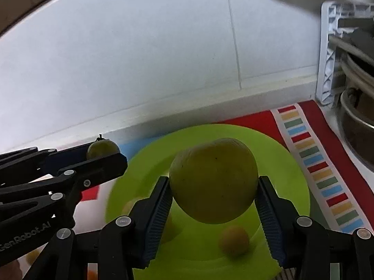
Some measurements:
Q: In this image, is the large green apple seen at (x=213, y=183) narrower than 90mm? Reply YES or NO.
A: YES
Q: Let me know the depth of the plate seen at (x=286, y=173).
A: 214mm
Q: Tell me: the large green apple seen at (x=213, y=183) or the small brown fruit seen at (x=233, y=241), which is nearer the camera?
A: The large green apple
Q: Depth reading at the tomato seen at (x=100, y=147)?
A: 148mm
